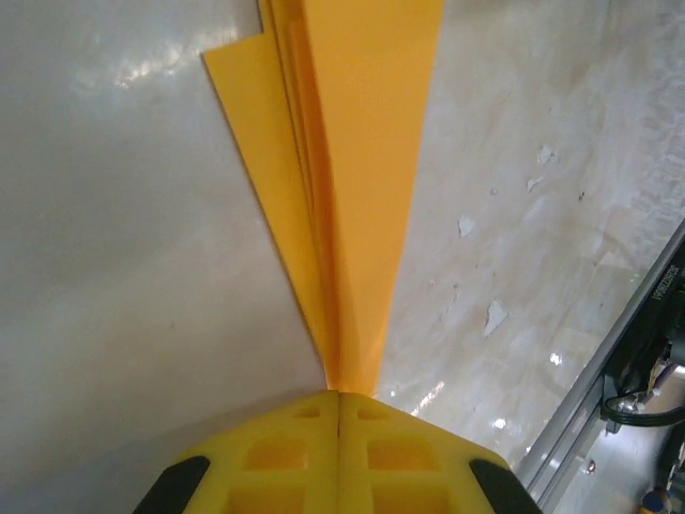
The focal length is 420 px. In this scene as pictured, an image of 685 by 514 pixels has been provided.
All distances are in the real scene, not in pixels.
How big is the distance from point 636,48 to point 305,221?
0.585 feet

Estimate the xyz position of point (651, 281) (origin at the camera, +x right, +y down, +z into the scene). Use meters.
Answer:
(0.225, 0.015, 0.297)

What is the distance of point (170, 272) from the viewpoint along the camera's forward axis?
0.216 ft

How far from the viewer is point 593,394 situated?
0.265 metres

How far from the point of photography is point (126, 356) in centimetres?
6.4

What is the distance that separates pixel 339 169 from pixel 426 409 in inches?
3.34

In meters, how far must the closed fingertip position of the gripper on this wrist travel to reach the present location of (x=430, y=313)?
0.040

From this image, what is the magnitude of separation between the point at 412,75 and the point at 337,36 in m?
0.022

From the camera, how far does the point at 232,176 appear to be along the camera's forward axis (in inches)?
2.71

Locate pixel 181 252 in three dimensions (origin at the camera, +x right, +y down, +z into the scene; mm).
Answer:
(-24, -1, 66)

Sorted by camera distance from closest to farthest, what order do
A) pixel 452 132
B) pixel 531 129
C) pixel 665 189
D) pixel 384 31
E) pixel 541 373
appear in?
1. pixel 384 31
2. pixel 452 132
3. pixel 531 129
4. pixel 541 373
5. pixel 665 189

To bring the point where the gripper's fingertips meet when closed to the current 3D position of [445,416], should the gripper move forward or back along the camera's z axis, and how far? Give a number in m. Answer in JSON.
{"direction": "forward", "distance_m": 0.045}

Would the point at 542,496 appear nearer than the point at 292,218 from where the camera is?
No

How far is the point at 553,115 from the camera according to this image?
0.451 feet

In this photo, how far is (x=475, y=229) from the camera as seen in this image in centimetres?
12.3

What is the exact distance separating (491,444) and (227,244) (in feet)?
0.498

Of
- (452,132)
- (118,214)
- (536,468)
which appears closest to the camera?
(118,214)

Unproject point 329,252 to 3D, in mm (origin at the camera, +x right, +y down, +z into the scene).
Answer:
(-1, -2, 84)

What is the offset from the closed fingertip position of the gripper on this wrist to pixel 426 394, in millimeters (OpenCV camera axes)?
(27, 6, 33)

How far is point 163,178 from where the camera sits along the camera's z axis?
6.2 cm

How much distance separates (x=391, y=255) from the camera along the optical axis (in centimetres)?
9.5

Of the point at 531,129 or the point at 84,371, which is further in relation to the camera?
the point at 531,129

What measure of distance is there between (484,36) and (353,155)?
0.053 m

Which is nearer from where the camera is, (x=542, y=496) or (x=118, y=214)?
(x=118, y=214)

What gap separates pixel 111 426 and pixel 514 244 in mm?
126

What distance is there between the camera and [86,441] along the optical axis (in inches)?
2.50

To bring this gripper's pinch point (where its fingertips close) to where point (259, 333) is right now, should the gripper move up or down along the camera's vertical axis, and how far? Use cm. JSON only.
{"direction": "up", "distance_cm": 2.0}
